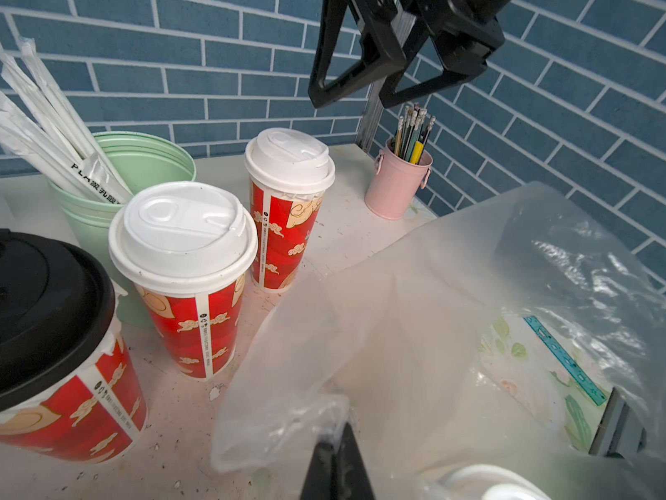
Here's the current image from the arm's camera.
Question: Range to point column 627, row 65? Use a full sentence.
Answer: The camera sees point column 627, row 65 at a depth of 40.7 centimeters.

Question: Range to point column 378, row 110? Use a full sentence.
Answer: The camera sees point column 378, row 110 at a depth of 74.4 centimeters.

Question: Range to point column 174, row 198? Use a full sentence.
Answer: The camera sees point column 174, row 198 at a depth of 19.0 centimeters.

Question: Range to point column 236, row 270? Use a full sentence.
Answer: The camera sees point column 236, row 270 at a depth of 18.5 centimeters.

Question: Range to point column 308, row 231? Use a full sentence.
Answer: The camera sees point column 308, row 231 at a depth of 31.6 centimeters.

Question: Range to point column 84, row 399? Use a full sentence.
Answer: The camera sees point column 84, row 399 at a depth of 15.1 centimeters.

